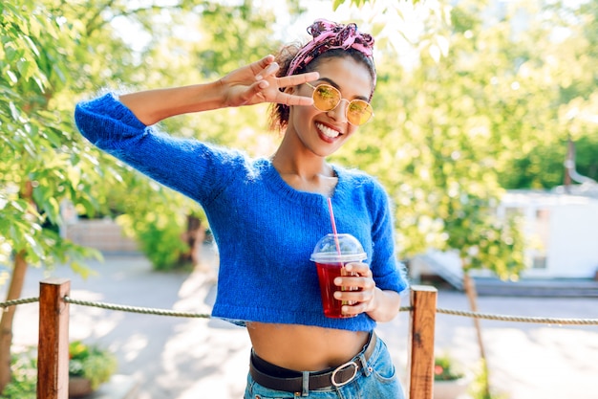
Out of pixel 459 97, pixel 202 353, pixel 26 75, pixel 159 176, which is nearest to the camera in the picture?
pixel 159 176

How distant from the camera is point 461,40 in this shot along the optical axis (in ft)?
18.0

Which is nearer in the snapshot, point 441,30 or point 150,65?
point 441,30

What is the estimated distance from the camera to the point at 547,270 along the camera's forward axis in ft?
36.6

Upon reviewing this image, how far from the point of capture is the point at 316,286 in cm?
134

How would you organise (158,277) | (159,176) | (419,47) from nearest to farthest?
1. (159,176)
2. (419,47)
3. (158,277)

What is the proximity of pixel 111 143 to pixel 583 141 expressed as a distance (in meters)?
19.1

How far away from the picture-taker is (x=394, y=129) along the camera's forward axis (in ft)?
18.9

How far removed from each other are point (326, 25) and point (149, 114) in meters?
0.56

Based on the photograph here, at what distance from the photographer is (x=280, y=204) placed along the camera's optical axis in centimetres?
137

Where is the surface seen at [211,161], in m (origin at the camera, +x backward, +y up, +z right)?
(-1.33, 0.10, -0.23)

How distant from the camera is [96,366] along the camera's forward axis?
479 centimetres

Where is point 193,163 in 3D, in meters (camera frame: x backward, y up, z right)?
(-1.30, 0.09, -0.27)

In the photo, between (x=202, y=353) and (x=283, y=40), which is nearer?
(x=283, y=40)

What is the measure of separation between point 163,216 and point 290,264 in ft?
11.4

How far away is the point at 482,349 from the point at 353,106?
16.6ft

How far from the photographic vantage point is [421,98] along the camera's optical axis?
5.68 m

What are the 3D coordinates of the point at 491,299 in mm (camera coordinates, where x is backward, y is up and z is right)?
(-10500, -2064, 4000)

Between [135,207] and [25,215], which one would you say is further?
[135,207]

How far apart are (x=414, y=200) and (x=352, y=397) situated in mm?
4361

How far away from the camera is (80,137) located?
2.98 metres

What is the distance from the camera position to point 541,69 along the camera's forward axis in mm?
5574

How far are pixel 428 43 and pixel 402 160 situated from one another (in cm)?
291
